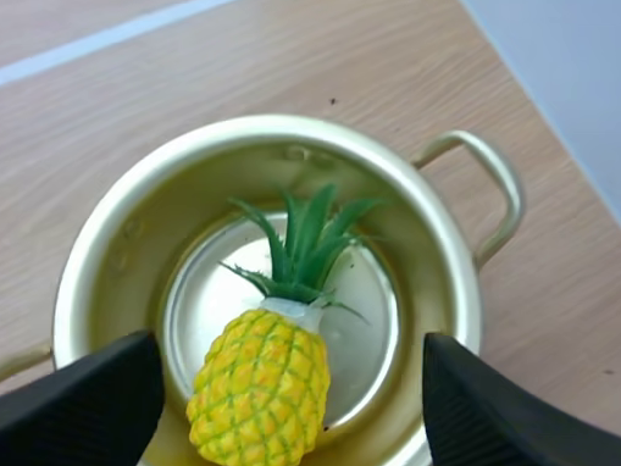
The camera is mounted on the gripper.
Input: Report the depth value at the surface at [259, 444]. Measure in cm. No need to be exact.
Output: 18 cm.
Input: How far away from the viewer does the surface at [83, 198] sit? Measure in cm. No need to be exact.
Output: 28 cm.
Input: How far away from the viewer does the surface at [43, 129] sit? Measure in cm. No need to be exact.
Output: 29 cm.
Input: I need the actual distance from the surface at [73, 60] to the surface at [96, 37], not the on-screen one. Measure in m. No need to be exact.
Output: 0.02 m.
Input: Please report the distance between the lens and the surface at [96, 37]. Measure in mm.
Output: 313 mm.
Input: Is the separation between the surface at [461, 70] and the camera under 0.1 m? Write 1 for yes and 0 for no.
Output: 0
